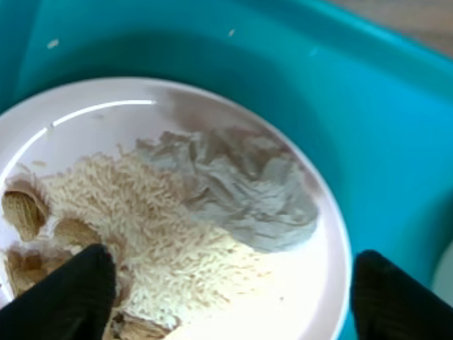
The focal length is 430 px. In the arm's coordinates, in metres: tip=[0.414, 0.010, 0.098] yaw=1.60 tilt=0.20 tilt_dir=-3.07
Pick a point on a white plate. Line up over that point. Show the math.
White plate: at (94, 115)
Spot straight below the gripper: (234, 164)
Offset right in the picture ≈ -0.062 m
Offset up in the picture ≈ 0.010 m
Picture right, in the arm's axes = (cos(yaw), sin(yaw)) = (cos(1.60), sin(1.60)) = (-0.029, 1.000)
Picture up, in the arm's axes = (-sin(yaw), cos(yaw)) = (-1.000, -0.029)
Move = offset right · picture right + offset up · picture up = -0.062 · (-0.029, 1.000) + 0.010 · (-1.000, -0.029) = (-0.008, -0.062) m
Target = tip + move = (0.414, 0.010) + (-0.008, -0.062) = (0.406, -0.052) m
Distance to move = √((-0.008)² + (-0.062)²) = 0.063 m
Lined up before the move (within 0.02 m)? 0.063 ≥ 0.02, so no
